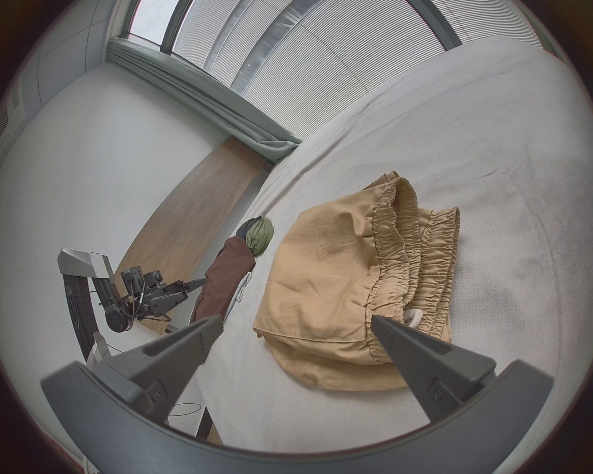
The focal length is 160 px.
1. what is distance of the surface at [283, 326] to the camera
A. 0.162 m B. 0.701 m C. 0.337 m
A
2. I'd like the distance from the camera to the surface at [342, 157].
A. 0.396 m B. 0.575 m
A
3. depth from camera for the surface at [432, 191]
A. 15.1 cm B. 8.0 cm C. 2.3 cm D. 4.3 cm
A
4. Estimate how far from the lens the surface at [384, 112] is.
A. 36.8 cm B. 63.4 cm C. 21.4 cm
A
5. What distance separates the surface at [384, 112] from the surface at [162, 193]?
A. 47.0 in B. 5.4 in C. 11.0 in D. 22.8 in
A
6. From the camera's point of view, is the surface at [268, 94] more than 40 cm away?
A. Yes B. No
A
